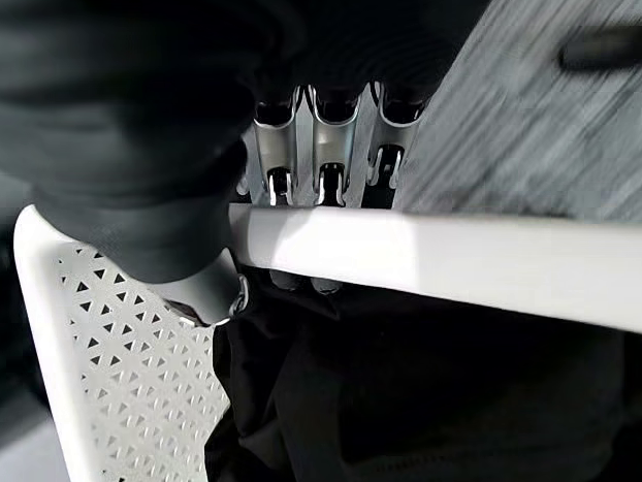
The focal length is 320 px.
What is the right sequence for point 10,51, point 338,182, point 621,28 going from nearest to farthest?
point 10,51, point 338,182, point 621,28

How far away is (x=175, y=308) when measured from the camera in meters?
0.087

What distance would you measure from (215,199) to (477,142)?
59.3cm

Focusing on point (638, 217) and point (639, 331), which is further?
point (638, 217)

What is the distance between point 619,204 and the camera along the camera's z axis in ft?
1.716

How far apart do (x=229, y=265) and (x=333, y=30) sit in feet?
0.190

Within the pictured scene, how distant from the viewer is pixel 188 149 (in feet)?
0.173

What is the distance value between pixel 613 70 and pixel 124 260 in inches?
26.32

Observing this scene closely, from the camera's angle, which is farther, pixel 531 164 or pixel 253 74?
pixel 531 164

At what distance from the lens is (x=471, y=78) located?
0.547 metres

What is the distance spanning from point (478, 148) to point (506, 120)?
54 millimetres

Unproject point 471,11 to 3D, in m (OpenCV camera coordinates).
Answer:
(0.030, -0.046, 0.069)

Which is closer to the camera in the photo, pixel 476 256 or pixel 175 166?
pixel 175 166

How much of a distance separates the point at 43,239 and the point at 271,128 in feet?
0.300

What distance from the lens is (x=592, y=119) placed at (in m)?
0.509

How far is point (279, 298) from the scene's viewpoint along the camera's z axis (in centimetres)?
12.7

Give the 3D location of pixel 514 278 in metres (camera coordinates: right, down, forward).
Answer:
(0.044, 0.009, 0.077)

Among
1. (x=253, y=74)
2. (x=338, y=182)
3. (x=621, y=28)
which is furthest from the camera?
(x=621, y=28)

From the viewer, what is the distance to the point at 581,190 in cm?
53.6

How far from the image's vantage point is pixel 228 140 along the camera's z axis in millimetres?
60

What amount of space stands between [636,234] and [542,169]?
1.867ft

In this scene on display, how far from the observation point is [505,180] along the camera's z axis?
1.857 feet

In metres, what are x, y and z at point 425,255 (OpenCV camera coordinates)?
(0.026, 0.004, 0.082)
